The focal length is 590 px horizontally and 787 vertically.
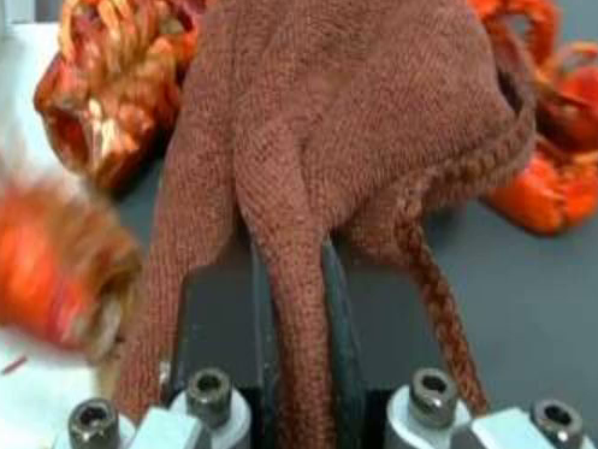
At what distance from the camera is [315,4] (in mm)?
144

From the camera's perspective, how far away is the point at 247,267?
0.115 metres

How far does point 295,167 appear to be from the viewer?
0.416ft

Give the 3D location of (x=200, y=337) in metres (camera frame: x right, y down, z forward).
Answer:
(-0.017, 0.015, 0.100)

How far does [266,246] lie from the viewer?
11.8cm

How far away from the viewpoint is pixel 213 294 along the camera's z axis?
0.108 metres

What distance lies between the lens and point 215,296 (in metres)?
0.108

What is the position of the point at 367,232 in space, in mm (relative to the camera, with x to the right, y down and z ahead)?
(14, 1, 130)

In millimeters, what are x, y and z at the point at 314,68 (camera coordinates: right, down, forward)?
(3, -28, 140)

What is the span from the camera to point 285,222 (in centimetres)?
11.8

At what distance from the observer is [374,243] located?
130mm

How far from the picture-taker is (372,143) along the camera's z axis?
0.436ft
